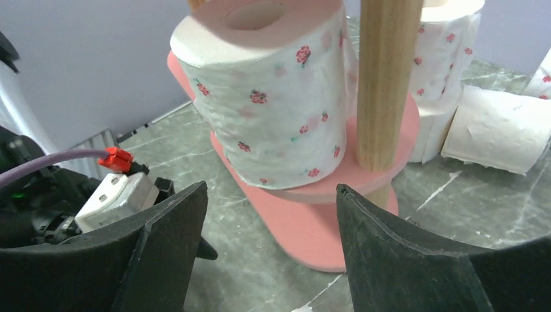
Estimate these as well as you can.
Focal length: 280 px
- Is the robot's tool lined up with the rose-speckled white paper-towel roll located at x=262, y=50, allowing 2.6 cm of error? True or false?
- False
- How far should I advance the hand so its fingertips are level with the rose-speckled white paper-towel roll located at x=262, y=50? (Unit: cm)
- 4.9 cm
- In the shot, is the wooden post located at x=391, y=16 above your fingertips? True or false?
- True
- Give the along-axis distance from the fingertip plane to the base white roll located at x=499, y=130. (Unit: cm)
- 17.4 cm
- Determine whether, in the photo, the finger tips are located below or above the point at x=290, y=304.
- Above
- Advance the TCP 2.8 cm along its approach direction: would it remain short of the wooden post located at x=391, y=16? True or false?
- True
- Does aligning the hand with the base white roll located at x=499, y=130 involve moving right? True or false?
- True
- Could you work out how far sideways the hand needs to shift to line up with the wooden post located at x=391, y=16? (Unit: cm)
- Right 5.7 cm
